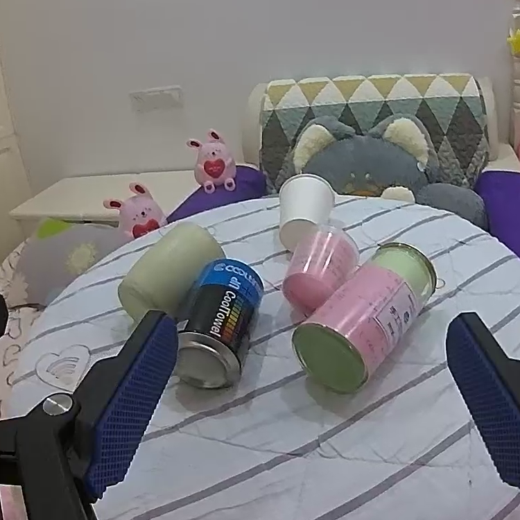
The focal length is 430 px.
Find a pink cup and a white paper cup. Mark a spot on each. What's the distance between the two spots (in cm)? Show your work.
Pink cup: pixel (326, 256), depth ~ 39.8 cm
White paper cup: pixel (308, 197), depth ~ 52.0 cm
Difference across the image ~ 6.1 cm
Depth difference = 52.0 - 39.8 = 12.2 cm
Straight-line distance = sqrt(difference across the image**2 + depth difference**2) = sqrt(6.1**2 + 12.2**2) = 13.6 cm
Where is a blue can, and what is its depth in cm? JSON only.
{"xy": [215, 331], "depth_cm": 30.8}
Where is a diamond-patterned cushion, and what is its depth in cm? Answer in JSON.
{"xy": [446, 102], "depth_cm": 114.0}
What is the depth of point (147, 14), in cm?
138.1
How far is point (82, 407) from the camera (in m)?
0.071
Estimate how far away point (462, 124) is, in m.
1.116
